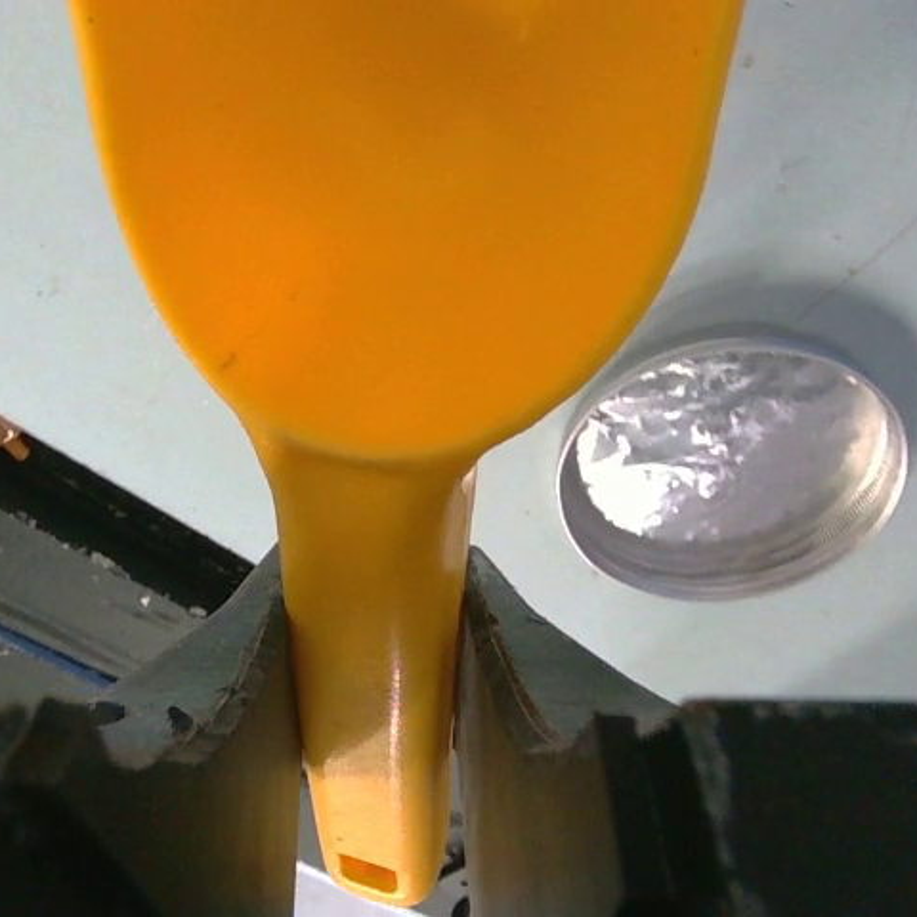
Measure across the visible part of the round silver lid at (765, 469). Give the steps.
Real size ≈ 8.7 cm
Edges: (560, 469), (904, 469)
Size in pixels = 904 − 560 = 344 px
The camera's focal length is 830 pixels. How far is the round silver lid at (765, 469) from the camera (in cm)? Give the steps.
Depth = focal length × real size ÷ size in pixels = 830 × 8.7 ÷ 344 = 21.0 cm
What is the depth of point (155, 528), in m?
0.273
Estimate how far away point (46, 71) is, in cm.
18.0
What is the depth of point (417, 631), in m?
0.106
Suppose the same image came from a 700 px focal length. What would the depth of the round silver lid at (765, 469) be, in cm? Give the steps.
Depth = focal length × real size ÷ size in pixels = 700 × 8.7 ÷ 344 = 17.7 cm
